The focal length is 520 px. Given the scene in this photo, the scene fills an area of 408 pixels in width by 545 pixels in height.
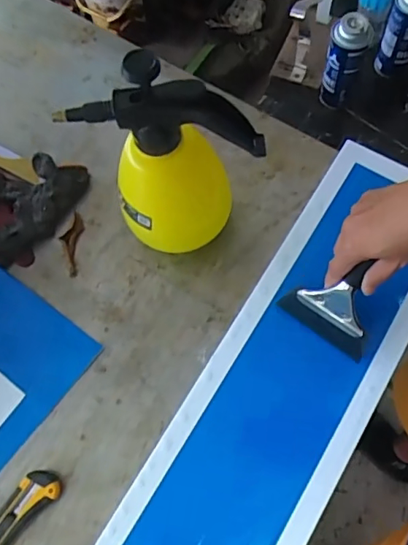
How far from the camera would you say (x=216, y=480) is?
650mm

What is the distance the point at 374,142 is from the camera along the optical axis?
0.939m

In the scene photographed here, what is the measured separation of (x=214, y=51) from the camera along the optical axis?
5.005 feet

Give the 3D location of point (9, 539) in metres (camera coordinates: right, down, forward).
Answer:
(-0.218, 0.300, 0.611)

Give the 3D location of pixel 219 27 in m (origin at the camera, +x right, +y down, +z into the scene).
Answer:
(0.046, -0.737, 1.555)

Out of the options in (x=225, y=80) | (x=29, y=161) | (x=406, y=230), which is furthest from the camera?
(x=225, y=80)

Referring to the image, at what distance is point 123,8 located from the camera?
1428 mm

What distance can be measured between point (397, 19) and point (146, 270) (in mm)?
613

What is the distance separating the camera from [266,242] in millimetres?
714

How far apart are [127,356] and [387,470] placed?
873 mm

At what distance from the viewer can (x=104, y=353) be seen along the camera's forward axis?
67.6 cm

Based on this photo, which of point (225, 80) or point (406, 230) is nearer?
point (406, 230)

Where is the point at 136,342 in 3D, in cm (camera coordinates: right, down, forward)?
(-8.5, 8.9, 67.6)

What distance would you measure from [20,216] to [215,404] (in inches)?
14.19

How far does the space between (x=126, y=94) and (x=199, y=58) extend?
121.3 cm

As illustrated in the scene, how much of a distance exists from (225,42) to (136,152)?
114.8 cm

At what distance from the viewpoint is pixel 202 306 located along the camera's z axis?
687 millimetres

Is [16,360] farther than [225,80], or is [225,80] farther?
[225,80]

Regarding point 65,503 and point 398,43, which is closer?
point 65,503

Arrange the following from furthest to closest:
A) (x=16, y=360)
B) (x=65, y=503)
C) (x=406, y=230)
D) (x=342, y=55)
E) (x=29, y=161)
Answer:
(x=342, y=55), (x=29, y=161), (x=16, y=360), (x=65, y=503), (x=406, y=230)

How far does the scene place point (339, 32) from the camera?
813 millimetres

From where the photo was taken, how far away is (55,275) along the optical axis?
715 mm
